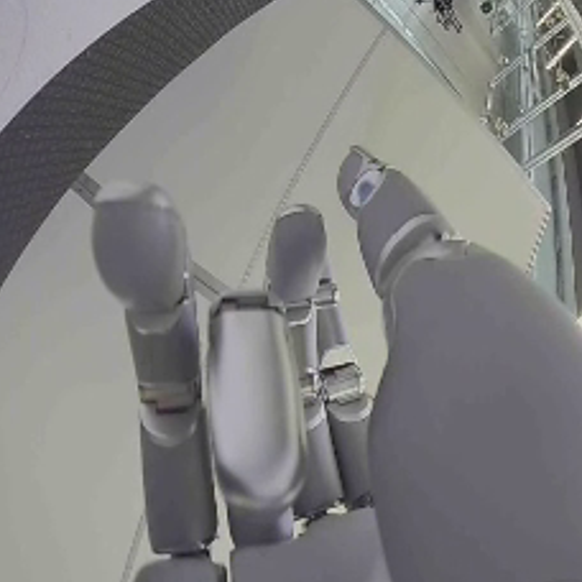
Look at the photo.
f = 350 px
which nearer the spot at column 118, row 463 or the spot at column 276, row 126: the spot at column 118, row 463
the spot at column 425, row 162 camera depth: 1.32 metres
the spot at column 179, row 177 camera range: 1.19 metres
